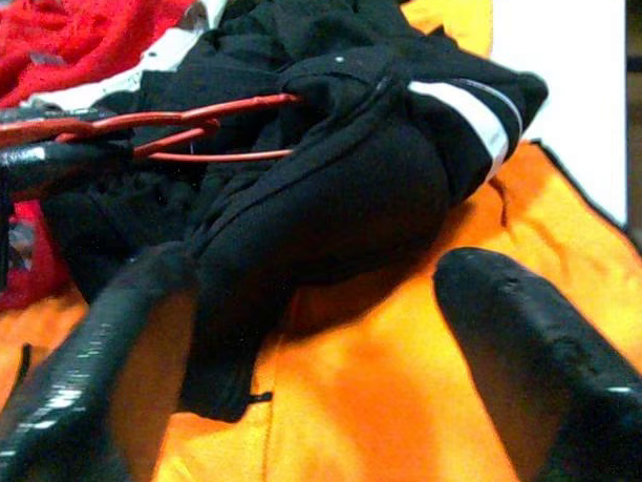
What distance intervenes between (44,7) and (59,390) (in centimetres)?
57.3

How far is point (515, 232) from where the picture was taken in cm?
20.4

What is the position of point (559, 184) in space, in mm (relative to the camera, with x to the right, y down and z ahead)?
(125, -30, 218)

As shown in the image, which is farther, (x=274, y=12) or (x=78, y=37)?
(x=78, y=37)

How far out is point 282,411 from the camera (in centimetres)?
17.3

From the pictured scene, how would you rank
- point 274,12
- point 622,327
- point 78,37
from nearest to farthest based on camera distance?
point 622,327
point 274,12
point 78,37

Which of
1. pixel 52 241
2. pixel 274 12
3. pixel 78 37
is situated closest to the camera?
pixel 52 241

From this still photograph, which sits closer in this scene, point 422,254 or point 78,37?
point 422,254

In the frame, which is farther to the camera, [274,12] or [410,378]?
[274,12]

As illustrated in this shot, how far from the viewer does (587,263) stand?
0.597ft

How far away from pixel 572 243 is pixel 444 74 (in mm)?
99

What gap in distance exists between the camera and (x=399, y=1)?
394 mm

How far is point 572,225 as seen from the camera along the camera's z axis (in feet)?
0.648

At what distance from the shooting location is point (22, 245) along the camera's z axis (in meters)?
0.234

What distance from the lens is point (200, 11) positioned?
415mm

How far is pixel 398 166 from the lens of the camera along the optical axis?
0.169 metres

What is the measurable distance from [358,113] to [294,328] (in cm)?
10.1

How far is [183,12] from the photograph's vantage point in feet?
1.352

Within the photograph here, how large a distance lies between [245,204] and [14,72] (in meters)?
0.356

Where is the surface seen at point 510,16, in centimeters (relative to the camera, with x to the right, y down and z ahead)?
(16.9, -20.0, 36.8)

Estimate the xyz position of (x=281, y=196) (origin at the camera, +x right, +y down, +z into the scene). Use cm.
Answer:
(-1.5, -1.7, 16.3)

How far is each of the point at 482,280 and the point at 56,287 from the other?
242mm

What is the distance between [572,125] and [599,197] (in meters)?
0.069
